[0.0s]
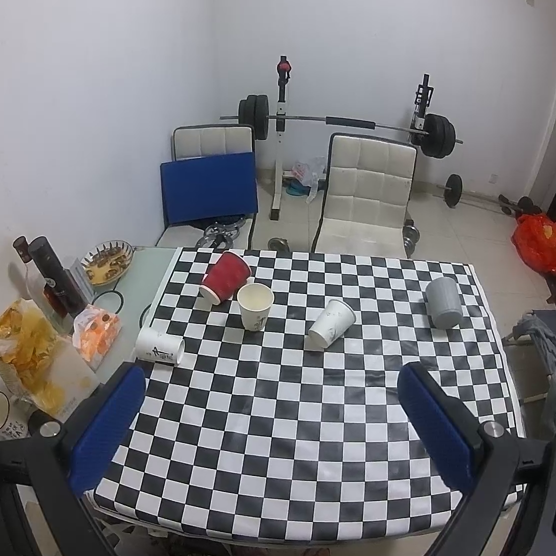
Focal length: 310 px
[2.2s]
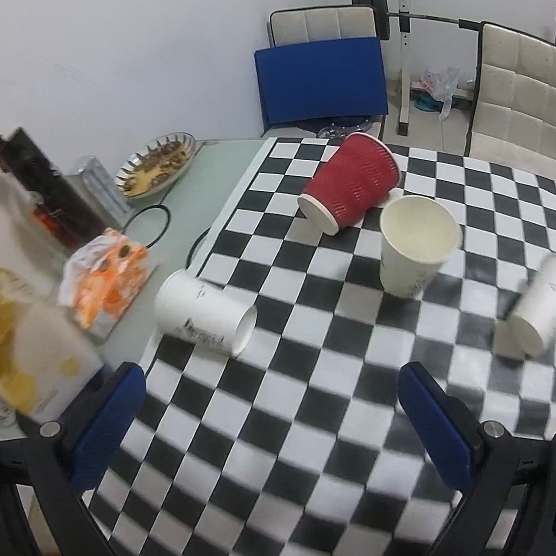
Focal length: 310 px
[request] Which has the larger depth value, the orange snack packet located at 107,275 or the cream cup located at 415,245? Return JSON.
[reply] {"value": "orange snack packet"}
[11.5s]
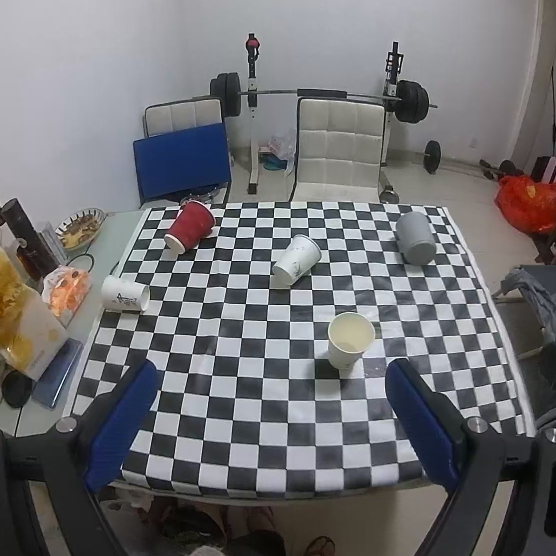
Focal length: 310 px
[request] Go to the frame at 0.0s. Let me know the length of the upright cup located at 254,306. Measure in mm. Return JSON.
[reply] {"value_mm": 102}
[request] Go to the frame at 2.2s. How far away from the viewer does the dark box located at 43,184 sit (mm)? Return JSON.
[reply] {"value_mm": 312}
